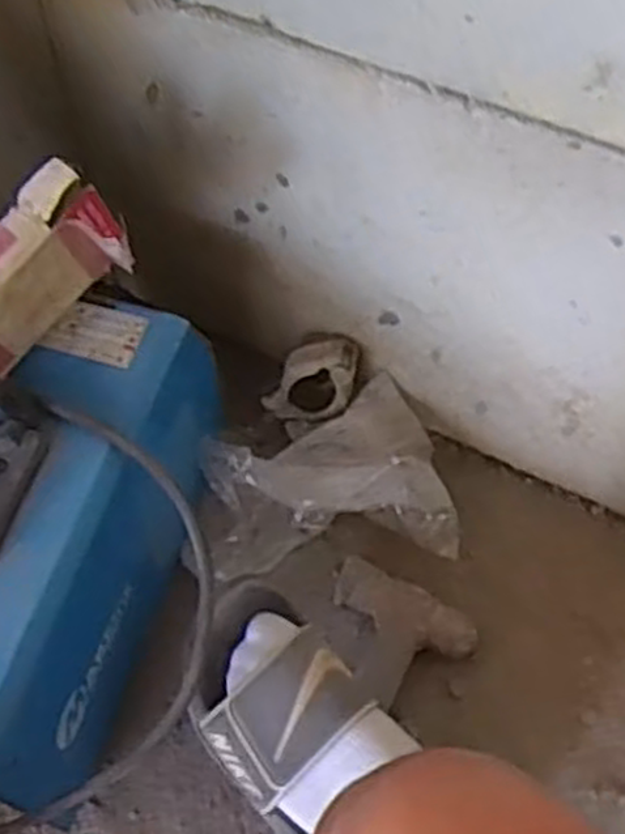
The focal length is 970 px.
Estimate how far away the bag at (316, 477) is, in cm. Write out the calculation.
Endpoints: (203, 511), (457, 511)
Real span ≈ 20.4 cm
Span in pixels = 457 - 203 = 254 px
Depth = focal length * real span / span in pixels = 970 * 20.4 / 254 = 77.9 cm
